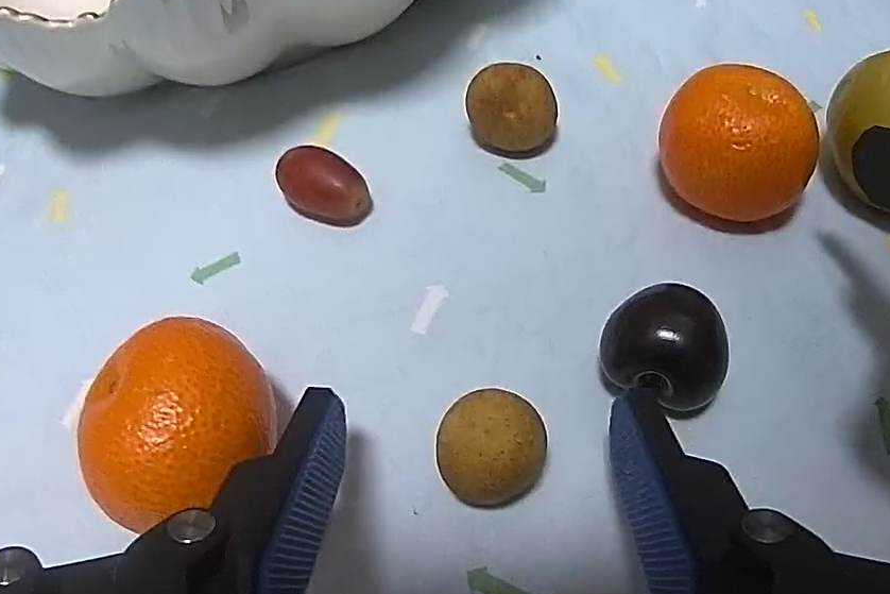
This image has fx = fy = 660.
Measured from the camera, the small tan round fruit seen at column 493, row 445 is 5 inches away.
